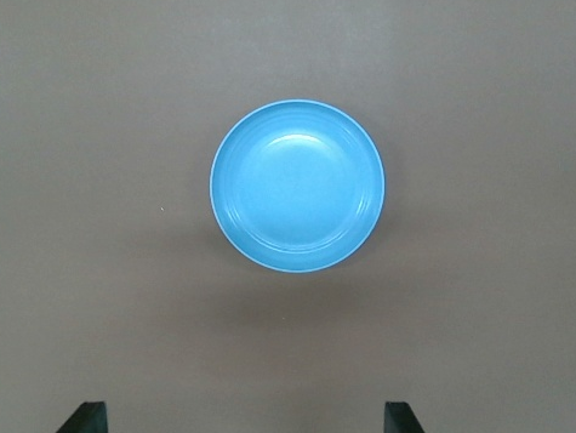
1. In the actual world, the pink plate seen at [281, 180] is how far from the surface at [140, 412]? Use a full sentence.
I can't see the pink plate here.
2. At which pixel can you see a blue plate, and how far away, in centimeters?
[297, 187], 55.2 cm
